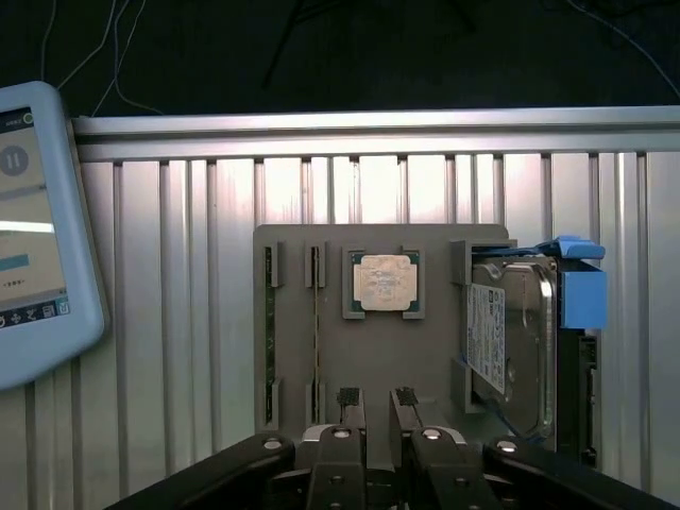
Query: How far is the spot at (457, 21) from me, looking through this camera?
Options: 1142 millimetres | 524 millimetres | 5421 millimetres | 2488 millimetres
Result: 1142 millimetres
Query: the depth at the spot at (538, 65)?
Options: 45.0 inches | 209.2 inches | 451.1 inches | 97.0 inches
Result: 45.0 inches
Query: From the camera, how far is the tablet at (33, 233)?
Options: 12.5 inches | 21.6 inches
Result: 12.5 inches
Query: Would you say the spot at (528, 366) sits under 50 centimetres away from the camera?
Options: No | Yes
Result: Yes
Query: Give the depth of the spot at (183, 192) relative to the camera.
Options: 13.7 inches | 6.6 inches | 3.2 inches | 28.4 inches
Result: 13.7 inches
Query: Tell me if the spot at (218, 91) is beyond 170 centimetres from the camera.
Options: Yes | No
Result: No
